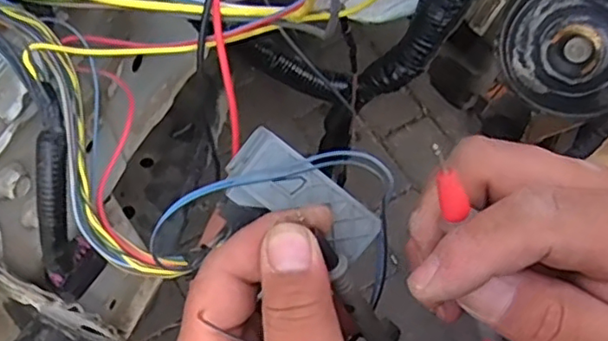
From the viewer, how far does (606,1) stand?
0.948 feet

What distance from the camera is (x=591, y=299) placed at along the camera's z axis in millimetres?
226

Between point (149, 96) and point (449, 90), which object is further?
point (449, 90)

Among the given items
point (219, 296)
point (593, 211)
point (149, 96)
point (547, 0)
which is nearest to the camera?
point (593, 211)

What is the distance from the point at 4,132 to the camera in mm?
310

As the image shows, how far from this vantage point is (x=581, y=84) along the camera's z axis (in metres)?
0.31

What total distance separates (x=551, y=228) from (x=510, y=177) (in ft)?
0.10

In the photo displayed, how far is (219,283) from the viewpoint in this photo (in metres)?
0.24

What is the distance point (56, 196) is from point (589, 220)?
222 mm

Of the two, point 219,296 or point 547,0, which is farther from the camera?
point 547,0

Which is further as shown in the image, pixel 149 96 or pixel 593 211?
pixel 149 96

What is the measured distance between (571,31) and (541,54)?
0.056 feet

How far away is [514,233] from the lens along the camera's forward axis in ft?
0.67

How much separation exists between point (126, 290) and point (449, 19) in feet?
1.16

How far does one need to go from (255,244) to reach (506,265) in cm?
9.5

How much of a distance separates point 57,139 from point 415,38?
0.643 feet

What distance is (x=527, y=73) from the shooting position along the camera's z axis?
0.32m

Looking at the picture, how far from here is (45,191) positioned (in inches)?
11.02

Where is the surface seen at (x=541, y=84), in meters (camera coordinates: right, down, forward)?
(0.117, -0.041, 0.320)

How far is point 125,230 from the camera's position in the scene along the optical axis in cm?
48.1

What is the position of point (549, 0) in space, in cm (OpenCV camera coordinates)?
(11.2, -7.6, 30.1)

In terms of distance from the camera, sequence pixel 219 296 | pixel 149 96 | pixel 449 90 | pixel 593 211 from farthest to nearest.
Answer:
pixel 449 90 > pixel 149 96 > pixel 219 296 > pixel 593 211

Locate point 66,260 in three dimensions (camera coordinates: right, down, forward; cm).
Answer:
(-12.2, 4.7, 30.8)
